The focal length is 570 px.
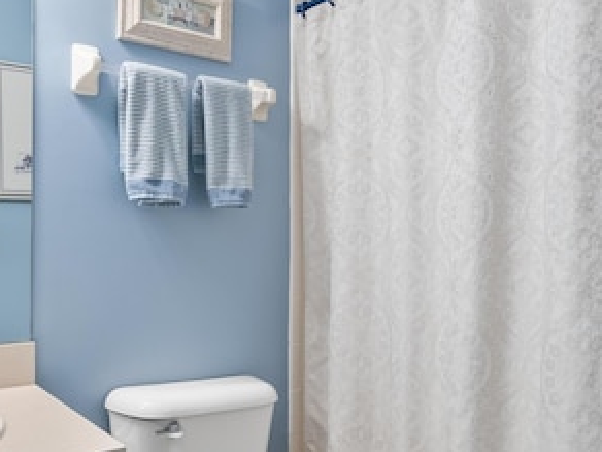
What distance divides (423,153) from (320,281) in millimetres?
543

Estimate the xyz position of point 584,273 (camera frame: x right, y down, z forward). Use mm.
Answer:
(563, 97, 1218)

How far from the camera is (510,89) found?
55.5 inches

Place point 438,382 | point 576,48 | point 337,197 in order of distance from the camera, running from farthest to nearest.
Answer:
point 337,197 → point 438,382 → point 576,48

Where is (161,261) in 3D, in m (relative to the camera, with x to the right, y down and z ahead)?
(-0.40, 0.10, 1.58)

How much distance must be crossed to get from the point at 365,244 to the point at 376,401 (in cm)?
46

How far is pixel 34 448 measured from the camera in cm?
93

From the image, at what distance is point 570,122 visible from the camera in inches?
49.0

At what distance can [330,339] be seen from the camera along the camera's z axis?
1.79 m

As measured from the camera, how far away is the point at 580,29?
1.24 meters

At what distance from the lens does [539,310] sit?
1.32 m

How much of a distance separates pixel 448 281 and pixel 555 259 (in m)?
0.28

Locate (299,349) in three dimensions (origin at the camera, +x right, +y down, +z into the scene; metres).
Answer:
(-0.01, 0.41, 1.90)

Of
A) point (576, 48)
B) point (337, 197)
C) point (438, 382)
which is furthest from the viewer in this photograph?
point (337, 197)

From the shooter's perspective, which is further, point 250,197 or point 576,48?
point 250,197

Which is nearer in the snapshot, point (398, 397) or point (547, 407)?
point (547, 407)

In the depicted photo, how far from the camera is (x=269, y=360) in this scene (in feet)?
5.99

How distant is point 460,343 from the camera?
142 centimetres

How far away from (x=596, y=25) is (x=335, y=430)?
1255 millimetres

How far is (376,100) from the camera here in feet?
5.59

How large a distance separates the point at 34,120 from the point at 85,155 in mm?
153

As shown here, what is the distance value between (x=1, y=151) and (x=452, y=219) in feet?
3.62

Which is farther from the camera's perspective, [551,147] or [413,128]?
[413,128]
